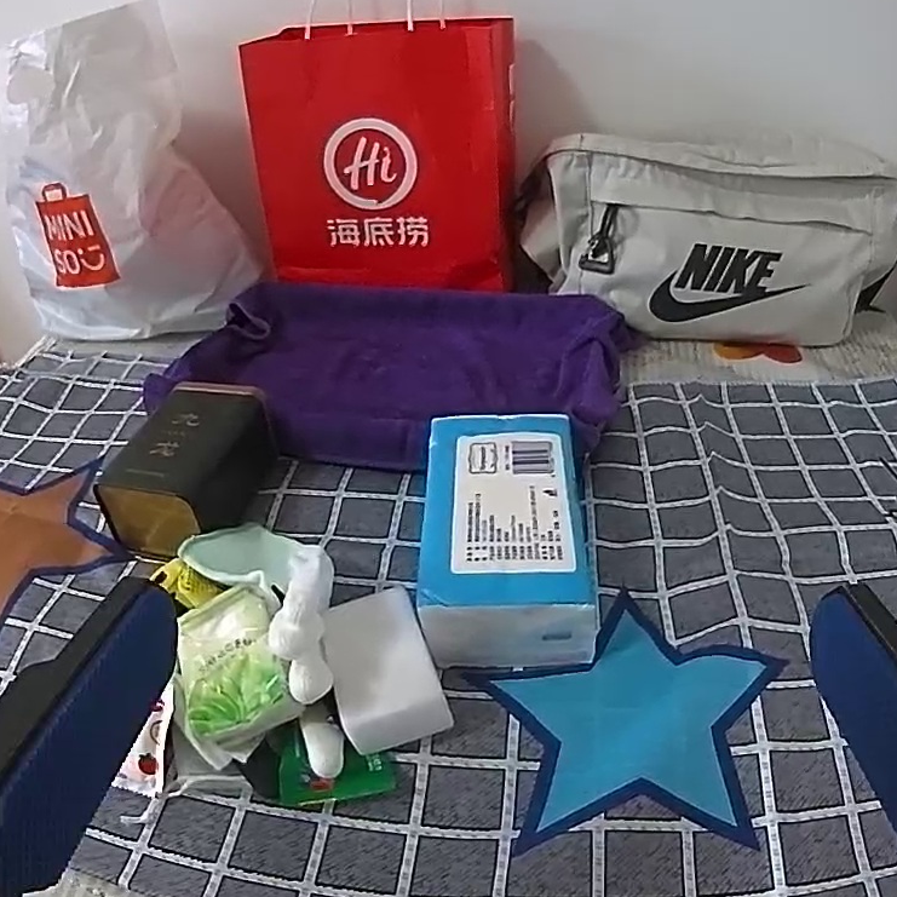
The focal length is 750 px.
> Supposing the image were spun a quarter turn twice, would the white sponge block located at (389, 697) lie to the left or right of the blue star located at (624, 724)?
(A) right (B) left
A
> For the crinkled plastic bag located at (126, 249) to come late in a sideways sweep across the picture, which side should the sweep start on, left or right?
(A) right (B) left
A
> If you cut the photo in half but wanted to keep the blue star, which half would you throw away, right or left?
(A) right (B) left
B
